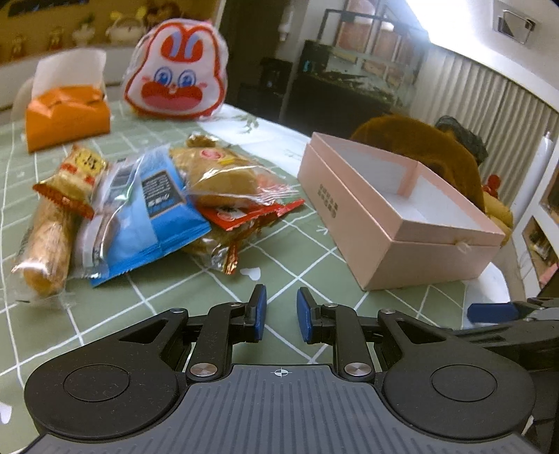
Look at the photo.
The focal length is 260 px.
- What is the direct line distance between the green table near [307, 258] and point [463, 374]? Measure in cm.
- roughly 16.4 cm
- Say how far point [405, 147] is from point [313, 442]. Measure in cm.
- roughly 77.0 cm
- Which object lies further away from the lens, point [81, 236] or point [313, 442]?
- point [81, 236]
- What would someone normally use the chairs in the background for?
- They are normally used for sitting on.
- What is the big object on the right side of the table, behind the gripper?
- It is an open rectangular bin with a pale inside and reddish-tan outer sides.
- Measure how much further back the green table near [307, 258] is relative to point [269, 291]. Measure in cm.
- roughly 3.8 cm
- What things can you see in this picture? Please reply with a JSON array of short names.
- ["snack packets", "open rectangular bin", "table", "black gripper", "chairs"]
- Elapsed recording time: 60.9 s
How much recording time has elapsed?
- 60.9 seconds
